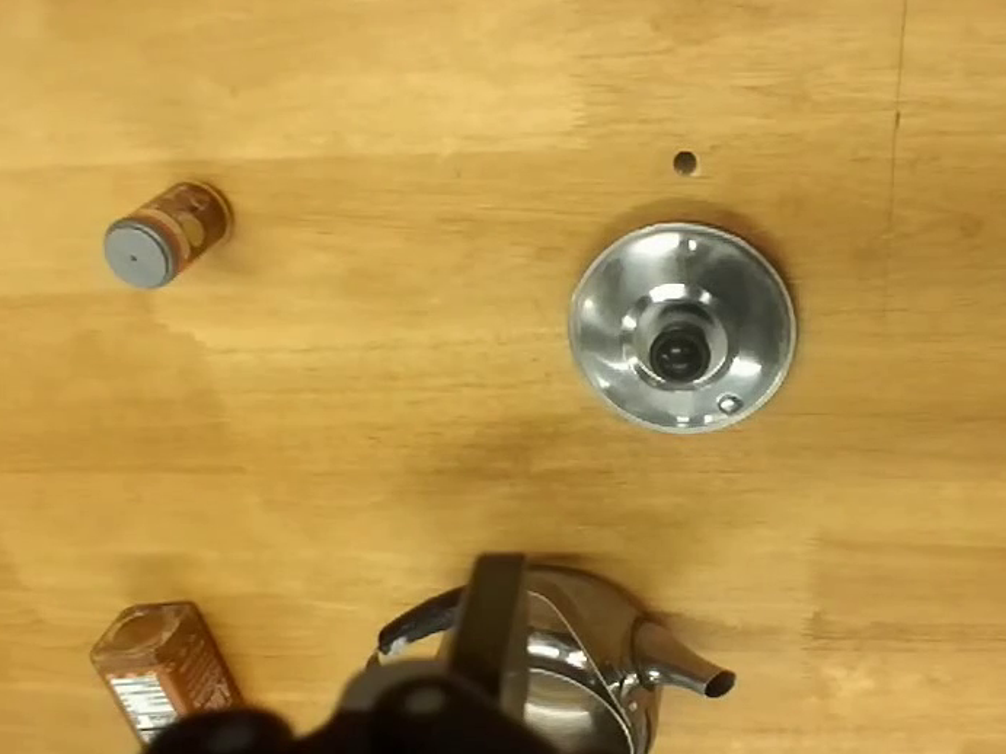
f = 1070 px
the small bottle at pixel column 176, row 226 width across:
2.9 centimetres
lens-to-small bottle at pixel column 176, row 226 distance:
41.6 centimetres
